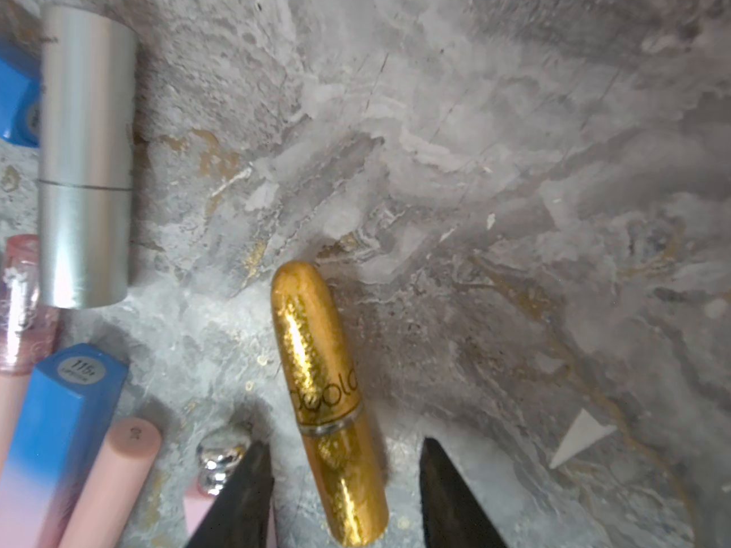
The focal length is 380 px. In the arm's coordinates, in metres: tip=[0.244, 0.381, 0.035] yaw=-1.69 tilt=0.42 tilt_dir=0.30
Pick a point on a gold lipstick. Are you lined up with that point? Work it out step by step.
Gold lipstick: at (325, 399)
Going straight down, the gripper lands at: (354, 455)
Offset right in the image ≈ -0.007 m
Offset up in the image ≈ 0.015 m
Image right, in the arm's axes = (cos(yaw), sin(yaw)) = (cos(-1.69), sin(-1.69)) = (-0.119, -0.993)
Image up, in the arm's axes = (-sin(yaw), cos(yaw)) = (0.993, -0.119)
Move = offset right × image right + offset up × image up = -0.007 × (-0.119, -0.993) + 0.015 × (0.993, -0.119) = (0.016, 0.005) m
Target = tip + move = (0.244, 0.381) + (0.016, 0.005) = (0.260, 0.386) m
Distance to move = √(0.016² + 0.005²) = 0.017 m
Lined up (within 0.02 m)? 0.017 < 0.02, so yes
